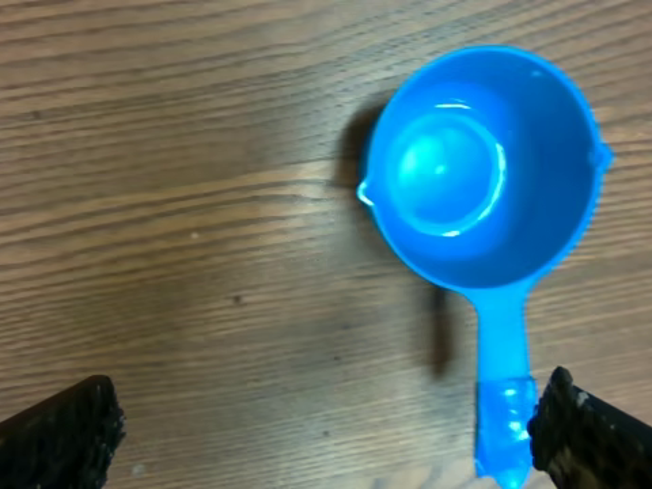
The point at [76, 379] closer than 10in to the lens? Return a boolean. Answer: True
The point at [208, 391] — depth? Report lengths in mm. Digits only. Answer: 210
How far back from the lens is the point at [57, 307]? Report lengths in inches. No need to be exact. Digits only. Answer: 8
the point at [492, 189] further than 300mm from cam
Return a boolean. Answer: False
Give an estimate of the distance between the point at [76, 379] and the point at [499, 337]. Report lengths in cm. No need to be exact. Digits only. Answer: 19
